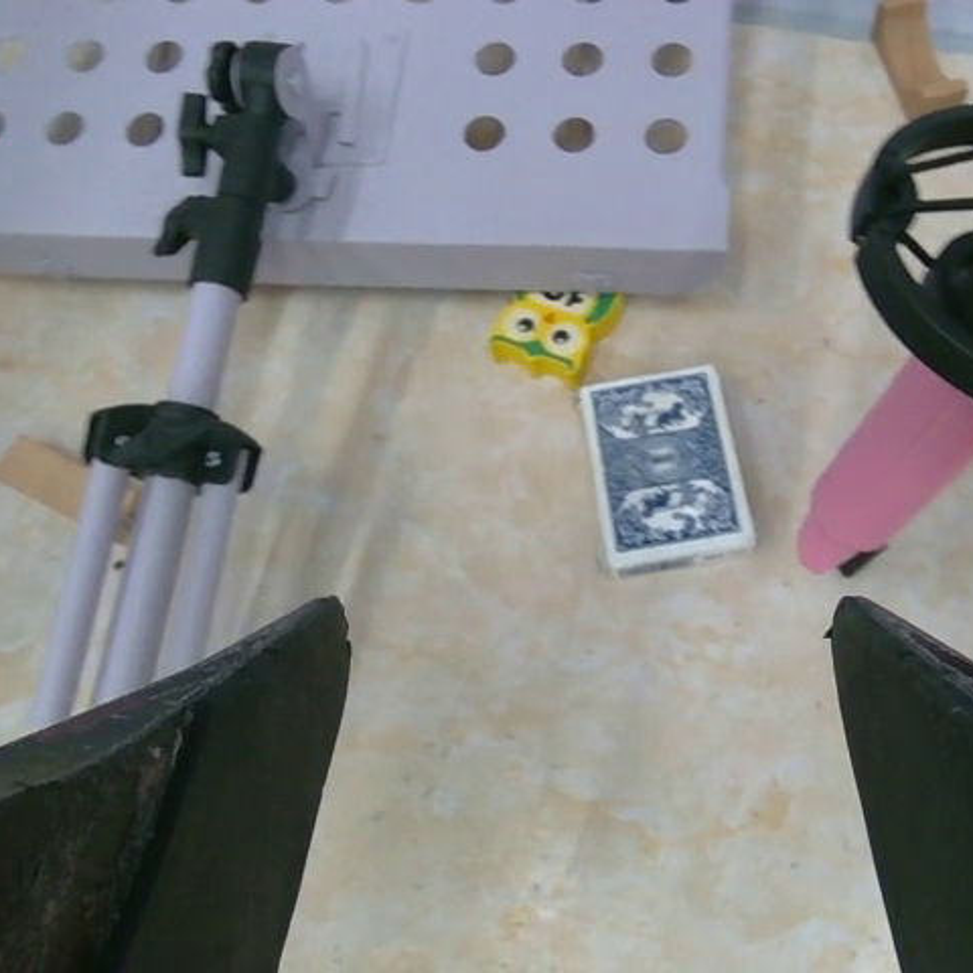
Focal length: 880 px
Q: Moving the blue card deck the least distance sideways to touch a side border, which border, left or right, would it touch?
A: right
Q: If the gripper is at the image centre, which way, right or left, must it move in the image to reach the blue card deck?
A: right
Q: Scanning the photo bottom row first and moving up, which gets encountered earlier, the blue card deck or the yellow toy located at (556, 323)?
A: the blue card deck
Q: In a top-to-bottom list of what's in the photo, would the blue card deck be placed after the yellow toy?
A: yes
